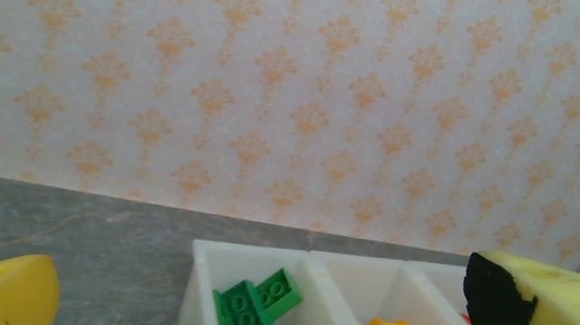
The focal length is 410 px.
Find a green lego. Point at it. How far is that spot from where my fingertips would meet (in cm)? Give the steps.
Where the fingertips would meet: at (258, 275), depth ~ 9.4 cm
Green lego: at (277, 291), depth ~ 39.3 cm
Forward = object depth - fingertip depth = 39.3 - 9.4 = 29.9 cm
Right of the fingertips ~ 2.2 cm
Down from the fingertips ~ 12.7 cm
Distance = sqrt(forward**2 + right**2 + down**2) = sqrt(29.9**2 + 2.2**2 + 12.7**2) = 32.6 cm
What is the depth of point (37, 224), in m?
0.46
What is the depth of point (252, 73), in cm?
56.2
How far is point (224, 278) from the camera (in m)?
0.39
